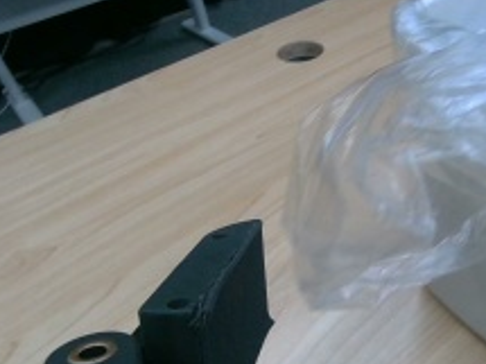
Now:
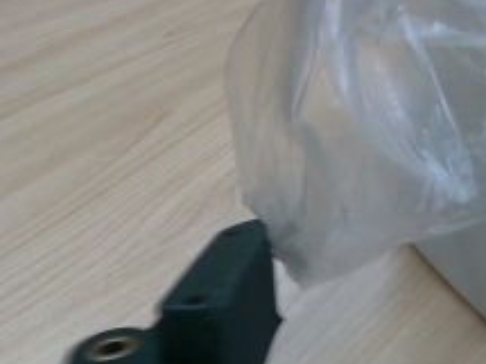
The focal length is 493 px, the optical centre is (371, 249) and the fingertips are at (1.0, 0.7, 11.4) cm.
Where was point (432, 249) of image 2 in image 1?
[449, 293]
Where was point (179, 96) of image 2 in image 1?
[269, 182]
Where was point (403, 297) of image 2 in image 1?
[427, 337]
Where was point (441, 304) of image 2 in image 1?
[459, 340]
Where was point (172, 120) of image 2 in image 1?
[264, 200]
